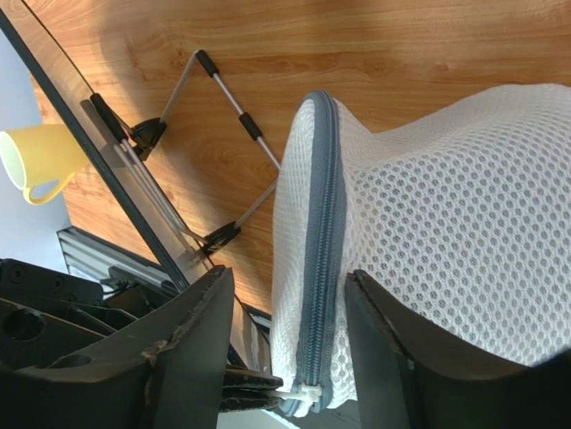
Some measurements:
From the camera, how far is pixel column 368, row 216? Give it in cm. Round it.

It's about 16 cm away.

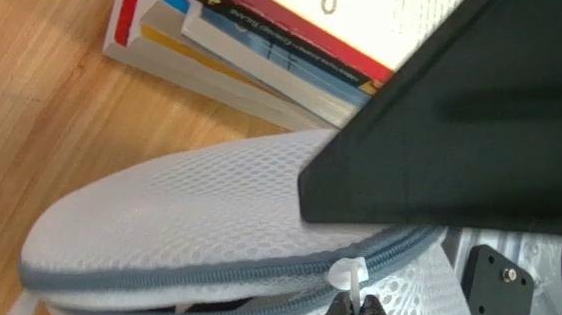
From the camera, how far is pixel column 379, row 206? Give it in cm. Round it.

It's about 13 cm away.

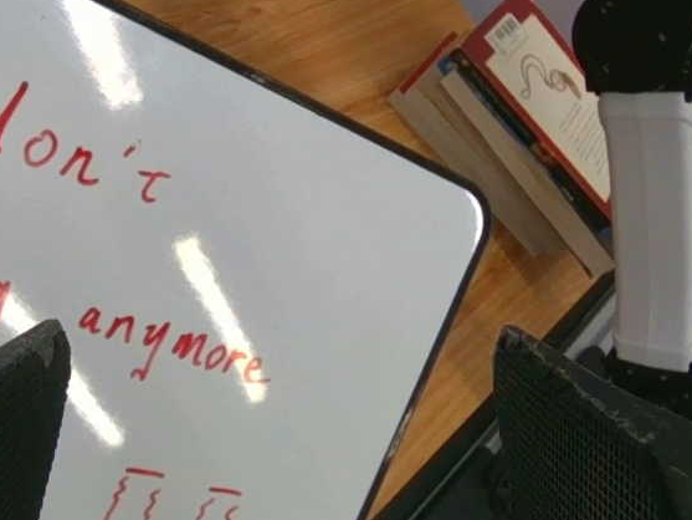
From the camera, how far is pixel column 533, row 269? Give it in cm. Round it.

It's about 75 cm away.

